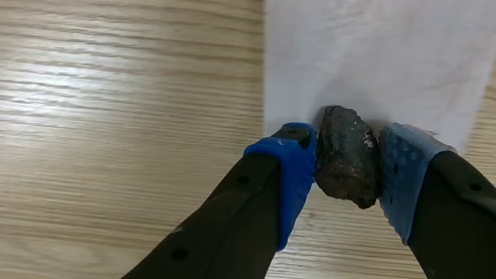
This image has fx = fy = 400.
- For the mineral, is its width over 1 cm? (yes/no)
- Yes
